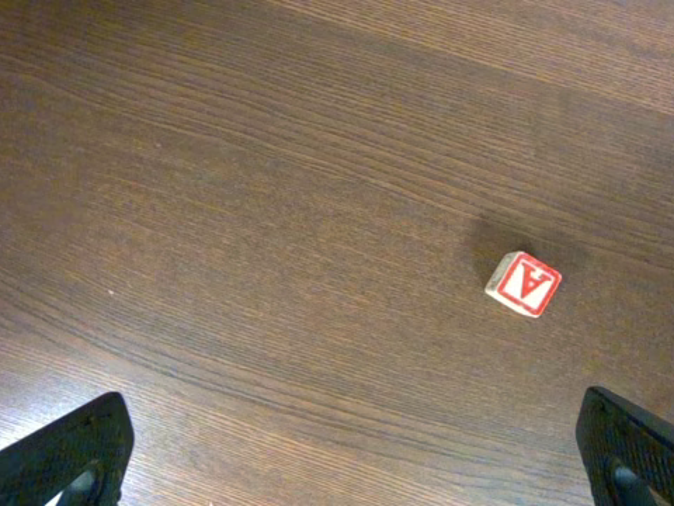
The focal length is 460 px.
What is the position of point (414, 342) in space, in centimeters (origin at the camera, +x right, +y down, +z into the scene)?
(5.2, 5.9, 30.0)

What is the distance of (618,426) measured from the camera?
0.259ft

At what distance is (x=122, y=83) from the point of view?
333 mm

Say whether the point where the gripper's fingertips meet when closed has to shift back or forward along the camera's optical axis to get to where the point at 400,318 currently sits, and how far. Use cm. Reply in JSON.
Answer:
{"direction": "forward", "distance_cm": 20.7}

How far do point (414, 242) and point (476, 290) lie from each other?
5.2 cm

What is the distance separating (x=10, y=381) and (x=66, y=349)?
0.152 feet

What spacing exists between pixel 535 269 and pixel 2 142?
37.9cm

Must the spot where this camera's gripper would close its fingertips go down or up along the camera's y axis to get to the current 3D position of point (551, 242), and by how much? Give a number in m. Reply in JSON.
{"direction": "up", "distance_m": 0.041}

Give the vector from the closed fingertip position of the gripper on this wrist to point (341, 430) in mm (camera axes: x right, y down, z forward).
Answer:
(0, 83, 206)

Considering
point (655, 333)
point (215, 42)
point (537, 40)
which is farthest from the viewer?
point (215, 42)

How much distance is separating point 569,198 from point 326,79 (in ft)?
0.605

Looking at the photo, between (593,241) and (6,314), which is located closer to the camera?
(593,241)

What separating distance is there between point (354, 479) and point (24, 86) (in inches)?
14.33

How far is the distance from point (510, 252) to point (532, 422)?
0.111 meters

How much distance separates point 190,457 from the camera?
31.0cm

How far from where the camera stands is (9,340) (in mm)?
328

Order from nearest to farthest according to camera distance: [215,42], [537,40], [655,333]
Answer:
[655,333], [537,40], [215,42]

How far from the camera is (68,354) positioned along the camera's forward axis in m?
0.323

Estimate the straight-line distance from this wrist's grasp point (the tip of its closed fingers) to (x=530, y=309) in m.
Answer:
0.203

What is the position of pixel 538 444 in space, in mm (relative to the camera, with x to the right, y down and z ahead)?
(131, 124, 287)

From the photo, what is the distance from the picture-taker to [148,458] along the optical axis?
0.313m

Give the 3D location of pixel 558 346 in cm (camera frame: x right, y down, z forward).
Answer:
(14.5, 6.1, 29.0)

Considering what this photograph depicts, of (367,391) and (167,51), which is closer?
(367,391)

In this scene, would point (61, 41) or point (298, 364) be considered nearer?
point (298, 364)

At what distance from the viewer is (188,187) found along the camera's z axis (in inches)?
12.71

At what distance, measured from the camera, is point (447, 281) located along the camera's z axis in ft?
0.986

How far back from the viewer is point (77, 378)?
1.054ft
